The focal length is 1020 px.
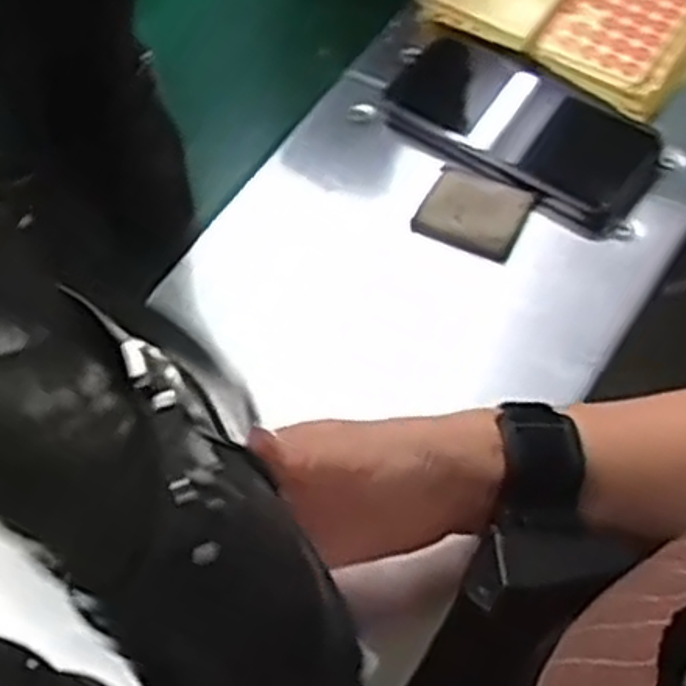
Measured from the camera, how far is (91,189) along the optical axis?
0.56 metres

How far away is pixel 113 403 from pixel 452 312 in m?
0.79

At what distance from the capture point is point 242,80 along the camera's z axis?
3.082ft

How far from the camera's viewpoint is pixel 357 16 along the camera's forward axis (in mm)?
869

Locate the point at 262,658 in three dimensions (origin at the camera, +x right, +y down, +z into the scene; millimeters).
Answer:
(-27, 103, 329)

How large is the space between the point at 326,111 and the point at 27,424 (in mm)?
521

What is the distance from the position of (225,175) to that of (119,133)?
431 mm

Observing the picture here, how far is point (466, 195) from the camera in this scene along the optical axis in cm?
62.3

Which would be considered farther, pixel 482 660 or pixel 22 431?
pixel 482 660

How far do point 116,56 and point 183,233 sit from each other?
0.11m

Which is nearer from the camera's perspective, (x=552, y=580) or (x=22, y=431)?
(x=22, y=431)

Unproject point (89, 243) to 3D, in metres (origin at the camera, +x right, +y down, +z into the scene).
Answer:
(-0.141, -0.055, 0.559)

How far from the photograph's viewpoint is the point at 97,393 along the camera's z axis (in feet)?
0.92

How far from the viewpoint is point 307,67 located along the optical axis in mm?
929

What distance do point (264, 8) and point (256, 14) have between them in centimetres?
1.0

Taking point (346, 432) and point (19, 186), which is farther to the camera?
point (19, 186)

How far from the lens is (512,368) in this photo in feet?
3.58

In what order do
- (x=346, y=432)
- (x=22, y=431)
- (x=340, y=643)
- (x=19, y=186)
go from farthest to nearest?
1. (x=19, y=186)
2. (x=346, y=432)
3. (x=340, y=643)
4. (x=22, y=431)

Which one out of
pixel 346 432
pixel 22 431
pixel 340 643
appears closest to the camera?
pixel 22 431

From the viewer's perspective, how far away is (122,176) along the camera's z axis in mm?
575

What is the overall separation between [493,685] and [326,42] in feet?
1.88

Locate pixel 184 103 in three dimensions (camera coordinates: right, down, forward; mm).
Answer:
(-151, -226, 960)

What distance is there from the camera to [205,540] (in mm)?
279
